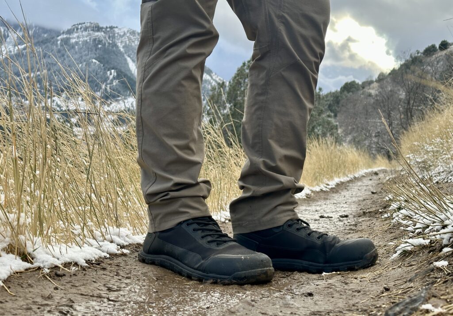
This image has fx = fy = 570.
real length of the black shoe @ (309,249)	28 centimetres.
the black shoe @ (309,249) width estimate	9 centimetres.
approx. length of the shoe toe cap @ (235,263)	13 centimetres.
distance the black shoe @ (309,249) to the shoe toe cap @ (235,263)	18 centimetres.
